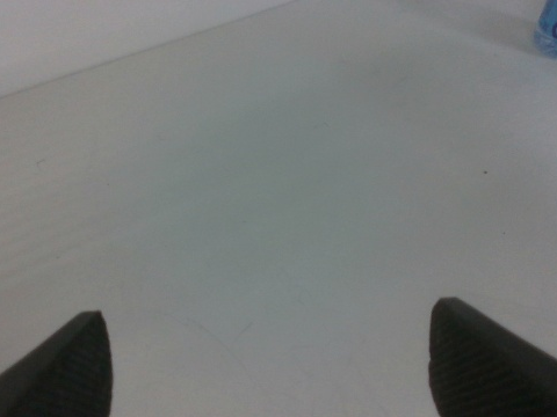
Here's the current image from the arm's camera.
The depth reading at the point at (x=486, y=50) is 614 millimeters.
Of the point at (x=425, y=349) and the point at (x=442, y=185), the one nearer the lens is the point at (x=425, y=349).
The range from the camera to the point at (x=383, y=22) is 668 millimeters.
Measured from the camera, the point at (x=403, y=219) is 458 millimeters away.
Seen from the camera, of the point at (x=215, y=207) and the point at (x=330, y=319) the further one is the point at (x=215, y=207).
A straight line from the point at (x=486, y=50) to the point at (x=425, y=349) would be 390 millimeters long.
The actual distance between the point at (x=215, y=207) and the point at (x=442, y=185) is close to 206 millimeters.
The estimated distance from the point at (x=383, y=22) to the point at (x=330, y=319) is 427 millimeters.
